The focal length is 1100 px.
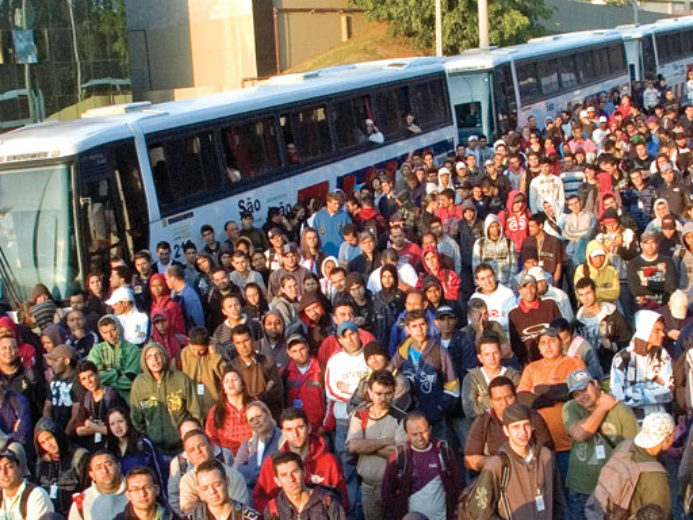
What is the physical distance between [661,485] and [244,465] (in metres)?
2.85

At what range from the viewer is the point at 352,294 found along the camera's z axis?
9.92 m

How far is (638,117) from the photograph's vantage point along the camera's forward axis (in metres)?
21.8

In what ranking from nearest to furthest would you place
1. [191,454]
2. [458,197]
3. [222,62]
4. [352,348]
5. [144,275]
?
[191,454] → [352,348] → [144,275] → [458,197] → [222,62]

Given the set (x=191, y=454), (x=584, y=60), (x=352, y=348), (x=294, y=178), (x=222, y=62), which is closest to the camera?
(x=191, y=454)

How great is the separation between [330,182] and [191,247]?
489 centimetres

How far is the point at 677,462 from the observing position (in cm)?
861

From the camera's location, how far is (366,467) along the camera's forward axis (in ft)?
23.8

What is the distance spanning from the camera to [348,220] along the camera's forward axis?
1434 cm

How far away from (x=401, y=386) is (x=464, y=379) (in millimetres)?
570

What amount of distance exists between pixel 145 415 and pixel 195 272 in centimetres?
464

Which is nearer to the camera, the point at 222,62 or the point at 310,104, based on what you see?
the point at 310,104

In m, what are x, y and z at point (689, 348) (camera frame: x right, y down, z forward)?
(2.36, 0.61, 7.41)

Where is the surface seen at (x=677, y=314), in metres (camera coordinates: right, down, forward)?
(2.54, 0.42, 8.27)

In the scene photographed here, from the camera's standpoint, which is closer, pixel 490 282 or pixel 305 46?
pixel 490 282

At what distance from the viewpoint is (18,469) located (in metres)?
6.93

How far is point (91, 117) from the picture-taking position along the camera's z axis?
607 inches

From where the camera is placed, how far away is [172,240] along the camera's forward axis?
46.9ft

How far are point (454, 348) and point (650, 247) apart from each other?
244cm

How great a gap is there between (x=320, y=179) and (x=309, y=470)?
11559mm

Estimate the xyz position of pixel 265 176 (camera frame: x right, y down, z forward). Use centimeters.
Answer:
(-121, -125, 1666)

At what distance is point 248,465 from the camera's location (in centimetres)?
737

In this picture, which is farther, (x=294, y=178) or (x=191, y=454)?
(x=294, y=178)
